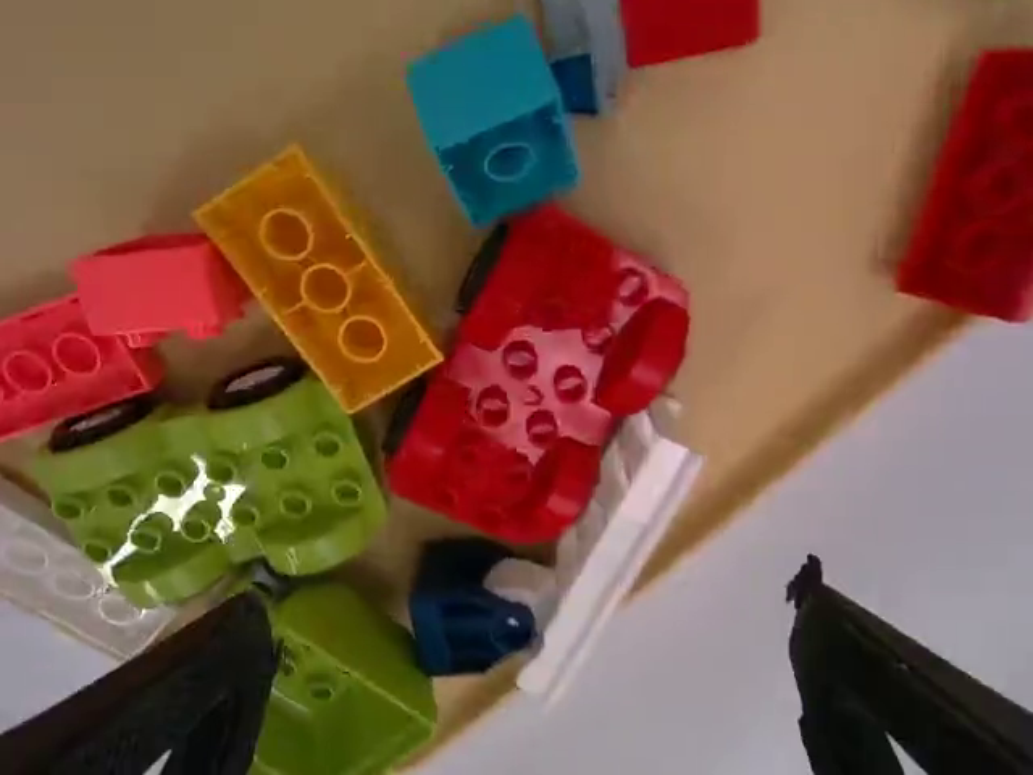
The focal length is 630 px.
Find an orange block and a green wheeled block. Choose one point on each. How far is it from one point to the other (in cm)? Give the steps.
Orange block: at (323, 283), depth ≈ 16.6 cm
Green wheeled block: at (212, 486), depth ≈ 18.5 cm
Offset in the image plane ≈ 6.9 cm
Depth offset = 18.5 - 16.6 = 1.9 cm
Total distance = √(offset in the image plane² + depth offset²) = √(6.9² + 1.9²) = 7.2 cm
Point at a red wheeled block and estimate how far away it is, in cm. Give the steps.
Pixel: (525, 388)
Edge pixels: (472, 527), (619, 247)
Size in the image = √((619 - 472)² + (527 - 247)²) = 316 px
Real size ≈ 9.4 cm
Distance = focal length × real size / size in the image = 630 × 9.4 / 316 = 18.7 cm
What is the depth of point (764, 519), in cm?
23.2
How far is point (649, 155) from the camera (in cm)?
17.9
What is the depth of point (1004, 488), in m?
0.232
